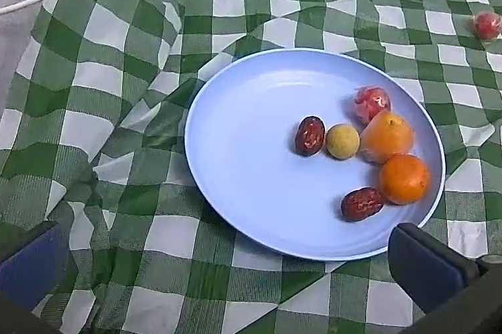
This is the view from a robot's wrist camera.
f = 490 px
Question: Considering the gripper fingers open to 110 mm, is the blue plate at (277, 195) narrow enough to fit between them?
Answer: No

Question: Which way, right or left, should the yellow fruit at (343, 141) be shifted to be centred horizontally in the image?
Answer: left

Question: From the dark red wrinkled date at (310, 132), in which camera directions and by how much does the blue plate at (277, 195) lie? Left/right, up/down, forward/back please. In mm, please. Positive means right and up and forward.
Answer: [-27, -45, -21]

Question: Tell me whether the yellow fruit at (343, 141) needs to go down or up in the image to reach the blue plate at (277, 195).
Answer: down

